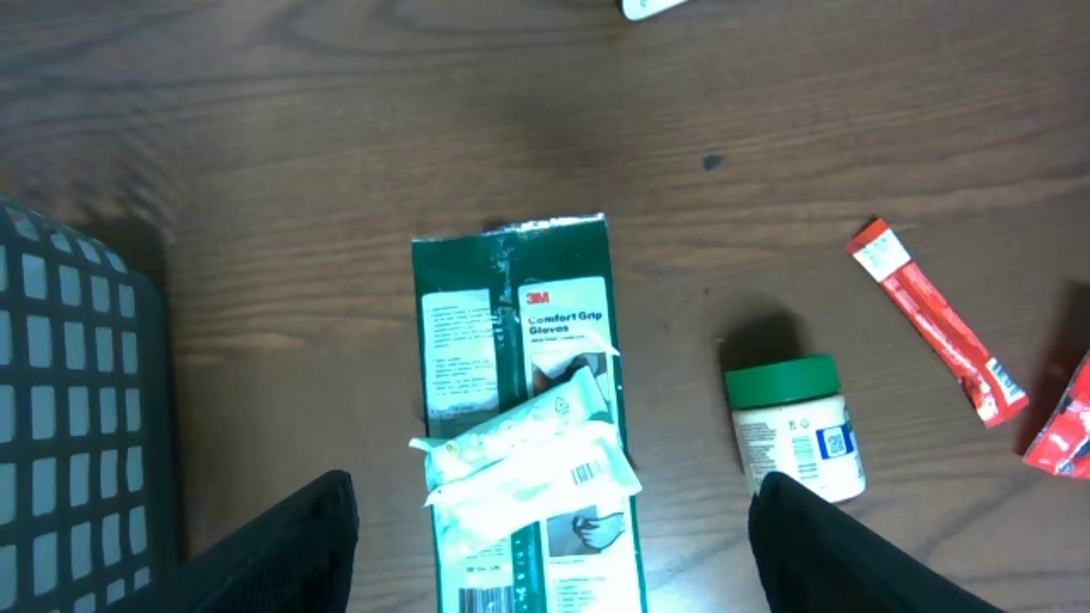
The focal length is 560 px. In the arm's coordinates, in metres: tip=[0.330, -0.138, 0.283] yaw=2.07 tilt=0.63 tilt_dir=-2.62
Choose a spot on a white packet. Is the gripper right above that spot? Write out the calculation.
White packet: at (562, 474)
Spot straight below the gripper: (553, 432)
Error right in the image ≈ 0.006 m
Error up in the image ≈ -0.026 m
Image right, in the arm's axes = (cos(yaw), sin(yaw)) = (cos(2.07), sin(2.07)) = (-0.479, 0.878)
Image up, in the arm's axes = (-sin(yaw), cos(yaw)) = (-0.878, -0.479)
Move = error right × image right + error up × image up = 0.006 × (-0.479, 0.878) + (-0.026) × (-0.878, -0.479) = (0.020, 0.018) m
Target = tip + move = (0.330, -0.138) + (0.020, 0.018) = (0.350, -0.120) m
Length of the move = √(0.020² + 0.018²) = 0.027 m
Lined up (within 0.02 m)? 0.027 ≥ 0.02, so no
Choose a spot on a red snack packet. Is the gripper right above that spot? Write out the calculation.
Red snack packet: at (997, 397)
Spot straight below the gripper: (553, 432)
Error right in the image ≈ 0.297 m
Error up in the image ≈ 0.022 m
Image right, in the arm's axes = (cos(yaw), sin(yaw)) = (cos(2.07), sin(2.07)) = (-0.479, 0.878)
Image up, in the arm's axes = (-sin(yaw), cos(yaw)) = (-0.878, -0.479)
Move = error right × image right + error up × image up = 0.297 × (-0.479, 0.878) + 0.022 × (-0.878, -0.479) = (-0.162, 0.250) m
Target = tip + move = (0.330, -0.138) + (-0.162, 0.250) = (0.168, 0.112) m
Length of the move = √((-0.162)² + 0.250²) = 0.298 m
Lined up (within 0.02 m)? 0.298 ≥ 0.02, so no
